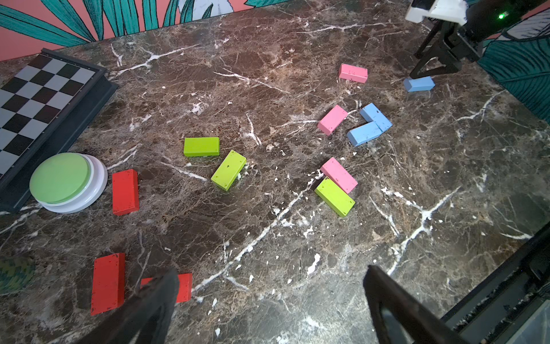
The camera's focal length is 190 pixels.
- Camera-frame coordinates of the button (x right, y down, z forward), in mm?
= -295, 16, 269
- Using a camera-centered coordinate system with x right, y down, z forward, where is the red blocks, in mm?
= -218, 36, 289
